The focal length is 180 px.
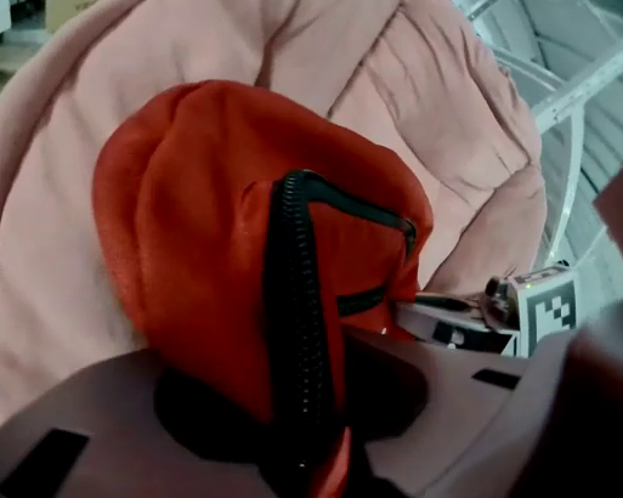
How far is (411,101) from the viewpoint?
0.178m

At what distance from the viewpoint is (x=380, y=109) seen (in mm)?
186

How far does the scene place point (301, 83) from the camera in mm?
114

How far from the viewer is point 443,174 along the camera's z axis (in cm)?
24.7

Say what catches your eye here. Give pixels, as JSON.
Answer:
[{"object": "black zip", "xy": [293, 284]}]

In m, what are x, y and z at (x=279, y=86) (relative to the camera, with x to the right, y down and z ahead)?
(-0.020, -0.117, 0.103)

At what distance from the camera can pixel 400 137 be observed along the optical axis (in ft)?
0.695

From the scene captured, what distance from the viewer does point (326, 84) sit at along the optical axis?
13.5 centimetres

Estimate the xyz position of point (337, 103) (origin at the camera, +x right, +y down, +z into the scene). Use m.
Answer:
(0.033, -0.163, 0.173)

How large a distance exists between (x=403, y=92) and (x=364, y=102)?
0.055m

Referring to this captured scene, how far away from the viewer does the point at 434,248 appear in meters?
0.306

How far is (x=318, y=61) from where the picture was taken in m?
0.108
